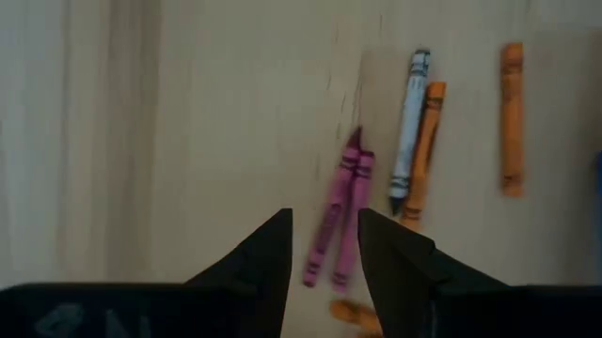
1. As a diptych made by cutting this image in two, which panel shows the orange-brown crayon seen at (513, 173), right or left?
right
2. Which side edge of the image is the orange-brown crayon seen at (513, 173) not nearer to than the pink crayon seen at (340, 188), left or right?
left
